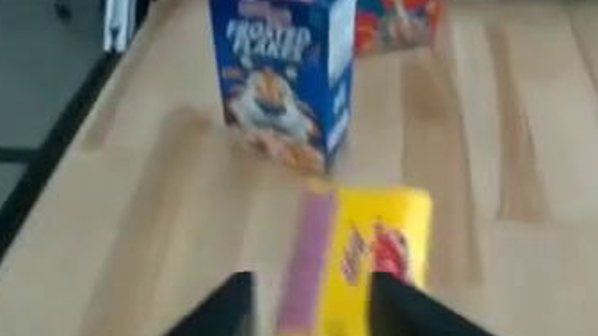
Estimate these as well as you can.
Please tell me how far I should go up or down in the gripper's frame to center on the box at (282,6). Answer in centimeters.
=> Up: 4.7cm.
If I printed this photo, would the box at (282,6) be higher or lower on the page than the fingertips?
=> Higher.
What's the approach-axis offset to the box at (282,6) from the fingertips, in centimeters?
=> Approximately 22.0cm.
